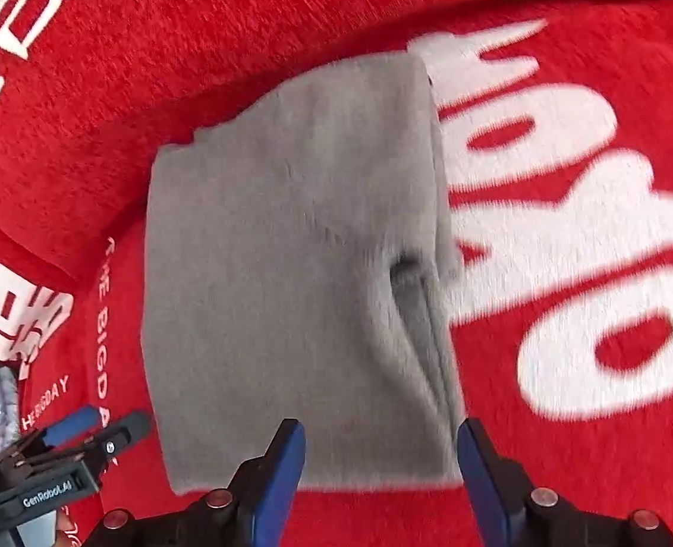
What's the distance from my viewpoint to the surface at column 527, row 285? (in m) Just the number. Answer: 0.161
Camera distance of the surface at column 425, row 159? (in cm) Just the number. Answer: 17.5
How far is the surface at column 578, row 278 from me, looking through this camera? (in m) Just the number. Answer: 0.149
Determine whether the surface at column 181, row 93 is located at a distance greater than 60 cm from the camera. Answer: nope
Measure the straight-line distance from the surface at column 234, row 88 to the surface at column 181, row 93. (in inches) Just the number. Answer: 1.7
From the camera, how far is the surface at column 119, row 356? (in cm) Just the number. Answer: 34.6
